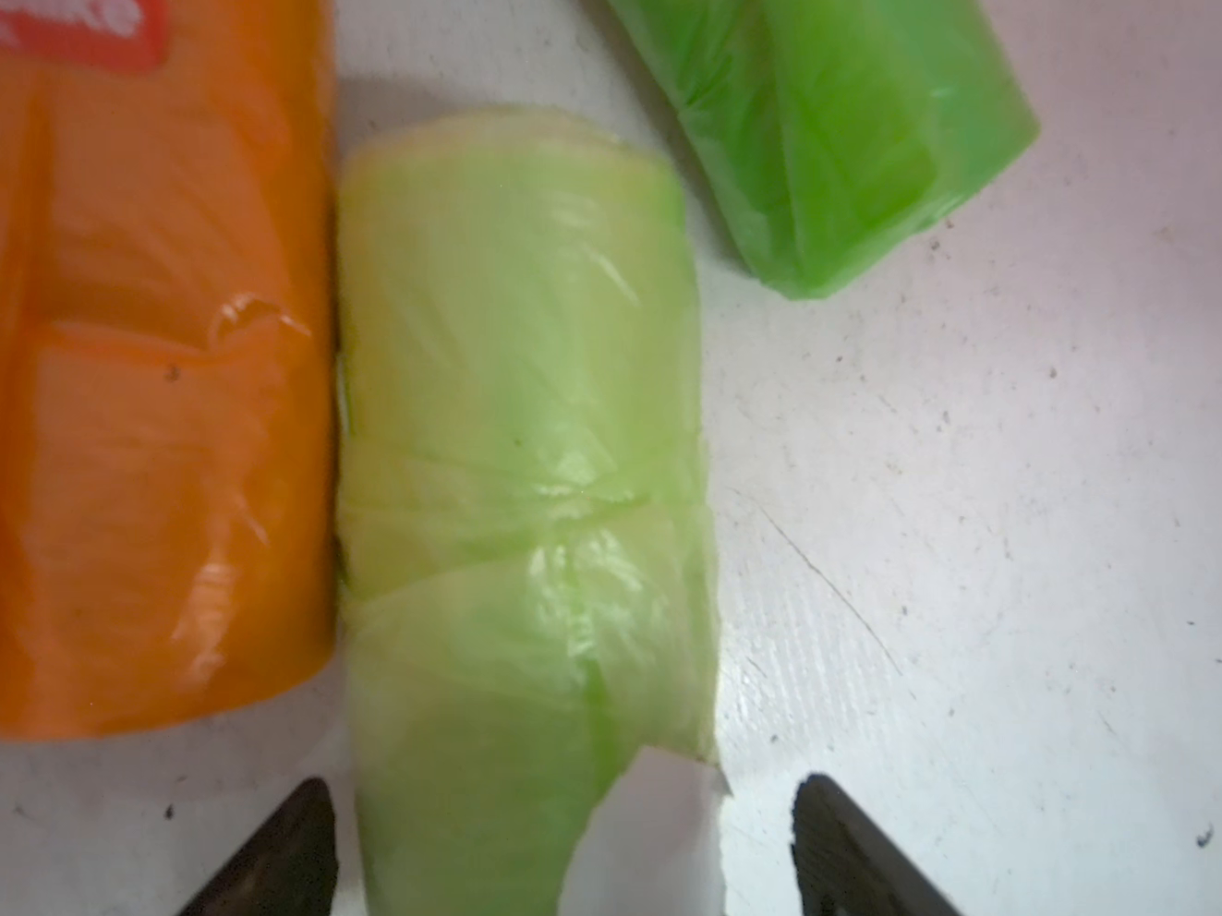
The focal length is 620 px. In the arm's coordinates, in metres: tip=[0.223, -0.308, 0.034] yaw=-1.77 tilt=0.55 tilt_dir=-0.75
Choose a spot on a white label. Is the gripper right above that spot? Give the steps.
White label: at (637, 874)
Going straight down, the gripper lands at: (557, 817)
Error right in the picture ≈ 0.002 m
Error up in the picture ≈ 0.006 m, ignoring height (the point only appears below the landing spot because of the viewpoint)
Picture right, in the arm's axes = (cos(yaw), sin(yaw)) = (cos(-1.77), sin(-1.77)) = (-0.198, -0.980)
Picture up, in the arm's axes = (-sin(yaw), cos(yaw)) = (0.980, -0.198)
Move = error right * picture right + error up * picture up = 0.002 * (-0.198, -0.980) + 0.006 * (0.980, -0.198) = (0.005, -0.003) m
New position = tip + move = (0.223, -0.308) + (0.005, -0.003) = (0.228, -0.311) m
Length of the move = sqrt(0.005^2 + (-0.003)^2) = 0.006 m
Lined up (within 0.02 m)? 0.006 < 0.02, so yes
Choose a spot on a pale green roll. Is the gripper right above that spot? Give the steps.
Pale green roll: at (512, 497)
Going straight down, the gripper lands at: (557, 817)
Error right in the picture ≈ -0.013 m
Error up in the picture ≈ 0.047 m
Picture right, in the arm's axes = (cos(yaw), sin(yaw)) = (cos(-1.77), sin(-1.77)) = (-0.198, -0.980)
Picture up, in the arm's axes = (-sin(yaw), cos(yaw)) = (0.980, -0.198)
Move = error right * picture right + error up * picture up = -0.013 * (-0.198, -0.980) + 0.047 * (0.980, -0.198) = (0.049, 0.003) m
New position = tip + move = (0.223, -0.308) + (0.049, 0.003) = (0.272, -0.305) m
Length of the move = sqrt(0.049^2 + 0.003^2) = 0.049 m
Lined up (within 0.02 m)? 0.049 >= 0.02, so no
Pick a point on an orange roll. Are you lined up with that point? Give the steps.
Orange roll: at (98, 403)
Going straight down, the gripper lands at: (557, 817)
Error right in the picture ≈ -0.053 m
Error up in the picture ≈ 0.057 m
Picture right, in the arm's axes = (cos(yaw), sin(yaw)) = (cos(-1.77), sin(-1.77)) = (-0.198, -0.980)
Picture up, in the arm's axes = (-sin(yaw), cos(yaw)) = (0.980, -0.198)
Move = error right * picture right + error up * picture up = -0.053 * (-0.198, -0.980) + 0.057 * (0.980, -0.198) = (0.066, 0.041) m
New position = tip + move = (0.223, -0.308) + (0.066, 0.041) = (0.289, -0.267) m
Length of the move = sqrt(0.066^2 + 0.041^2) = 0.078 m
Lined up (within 0.02 m)? 0.078 >= 0.02, so no
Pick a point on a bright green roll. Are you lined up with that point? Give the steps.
Bright green roll: at (847, 97)
Going straight down, the gripper lands at: (557, 817)
Error right in the picture ≈ 0.036 m
Error up in the picture ≈ 0.097 m
Picture right, in the arm's axes = (cos(yaw), sin(yaw)) = (cos(-1.77), sin(-1.77)) = (-0.198, -0.980)
Picture up, in the arm's axes = (-sin(yaw), cos(yaw)) = (0.980, -0.198)
Move = error right * picture right + error up * picture up = 0.036 * (-0.198, -0.980) + 0.097 * (0.980, -0.198) = (0.088, -0.054) m
New position = tip + move = (0.223, -0.308) + (0.088, -0.054) = (0.311, -0.362) m
Length of the move = sqrt(0.088^2 + (-0.054)^2) = 0.103 m
Lined up (within 0.02 m)? 0.103 >= 0.02, so no
